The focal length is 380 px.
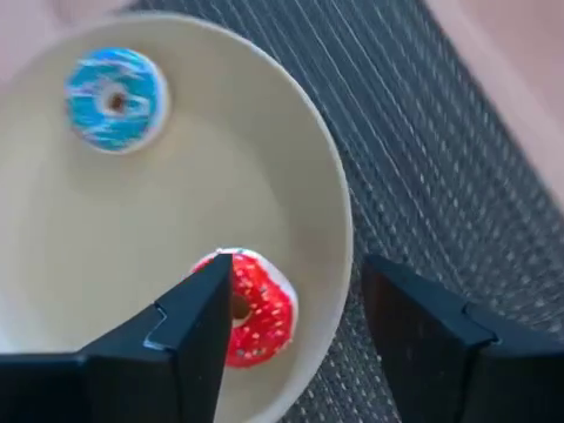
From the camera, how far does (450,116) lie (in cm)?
17.0

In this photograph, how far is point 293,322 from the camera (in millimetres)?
152

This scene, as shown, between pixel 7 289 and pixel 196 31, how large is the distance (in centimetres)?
15.7

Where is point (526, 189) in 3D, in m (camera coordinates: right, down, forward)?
(0.102, -0.009, 0.162)

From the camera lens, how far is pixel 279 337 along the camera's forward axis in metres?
0.148

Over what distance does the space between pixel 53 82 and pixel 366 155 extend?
15.5 cm

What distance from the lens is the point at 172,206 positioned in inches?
7.08

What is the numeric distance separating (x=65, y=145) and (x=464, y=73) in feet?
0.626

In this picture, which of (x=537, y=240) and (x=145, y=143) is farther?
(x=145, y=143)

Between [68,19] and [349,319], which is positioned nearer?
[349,319]

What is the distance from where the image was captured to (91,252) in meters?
0.185

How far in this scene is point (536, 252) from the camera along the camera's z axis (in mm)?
159

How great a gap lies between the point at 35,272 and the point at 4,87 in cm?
9.3

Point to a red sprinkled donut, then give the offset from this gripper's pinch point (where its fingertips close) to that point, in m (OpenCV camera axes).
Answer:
(250, 316), offset (-0.019, 0.022, 0.040)

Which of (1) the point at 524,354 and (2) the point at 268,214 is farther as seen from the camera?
(2) the point at 268,214

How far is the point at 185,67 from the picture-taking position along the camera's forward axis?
17.2 cm

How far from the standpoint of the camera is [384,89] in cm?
17.6

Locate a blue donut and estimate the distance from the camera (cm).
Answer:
(115, 99), 17.4 cm

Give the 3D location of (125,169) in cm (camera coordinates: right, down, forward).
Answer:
(-7.7, -2.0, 18.5)
